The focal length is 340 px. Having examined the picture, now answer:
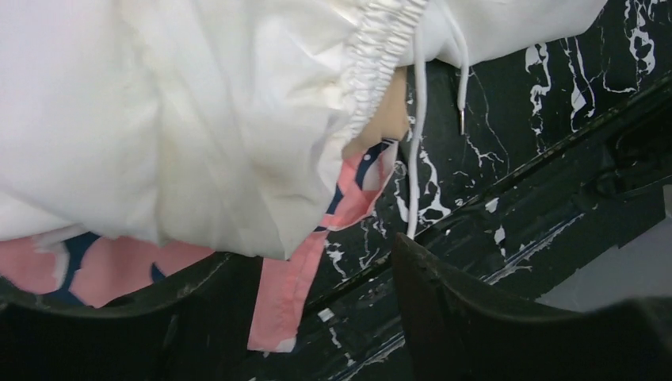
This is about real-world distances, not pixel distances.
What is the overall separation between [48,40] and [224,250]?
8.6cm

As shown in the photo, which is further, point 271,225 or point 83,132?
point 271,225

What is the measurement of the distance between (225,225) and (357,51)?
87mm

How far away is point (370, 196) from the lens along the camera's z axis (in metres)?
0.245

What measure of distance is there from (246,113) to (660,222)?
1.435 ft

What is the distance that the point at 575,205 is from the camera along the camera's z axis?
312 mm

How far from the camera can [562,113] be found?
0.285m

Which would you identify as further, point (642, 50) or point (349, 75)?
point (642, 50)

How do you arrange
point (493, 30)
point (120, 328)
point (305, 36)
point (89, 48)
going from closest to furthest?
point (120, 328) < point (89, 48) < point (305, 36) < point (493, 30)

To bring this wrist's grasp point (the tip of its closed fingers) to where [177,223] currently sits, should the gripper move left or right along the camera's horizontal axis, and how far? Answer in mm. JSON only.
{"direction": "left", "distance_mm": 50}

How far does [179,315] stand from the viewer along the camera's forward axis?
67 millimetres

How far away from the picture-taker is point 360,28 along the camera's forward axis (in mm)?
138

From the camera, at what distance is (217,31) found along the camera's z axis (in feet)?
0.364

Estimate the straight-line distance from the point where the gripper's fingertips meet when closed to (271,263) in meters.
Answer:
0.104

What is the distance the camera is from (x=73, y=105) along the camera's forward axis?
105 mm

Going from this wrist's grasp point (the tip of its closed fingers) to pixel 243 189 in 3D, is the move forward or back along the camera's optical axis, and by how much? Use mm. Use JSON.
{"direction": "back", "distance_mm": 26}

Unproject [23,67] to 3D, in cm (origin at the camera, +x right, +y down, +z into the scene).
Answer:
(-9.5, -3.9, 10.4)

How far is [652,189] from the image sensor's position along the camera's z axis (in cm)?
32.3

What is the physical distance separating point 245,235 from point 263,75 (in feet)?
0.189

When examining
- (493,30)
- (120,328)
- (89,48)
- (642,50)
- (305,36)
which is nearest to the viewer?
(120,328)

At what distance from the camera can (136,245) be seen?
0.213 m

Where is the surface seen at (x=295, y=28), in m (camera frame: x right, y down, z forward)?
(-0.013, -0.060, 0.124)

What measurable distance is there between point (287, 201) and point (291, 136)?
25mm

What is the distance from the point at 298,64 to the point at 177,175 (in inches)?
2.29

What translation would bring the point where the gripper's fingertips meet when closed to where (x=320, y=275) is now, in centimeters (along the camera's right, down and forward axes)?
(-0.5, 4.4, 11.0)

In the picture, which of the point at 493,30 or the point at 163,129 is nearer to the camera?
the point at 163,129

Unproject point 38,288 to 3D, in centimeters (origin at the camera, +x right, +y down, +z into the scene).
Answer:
(-17.5, 5.7, 20.3)
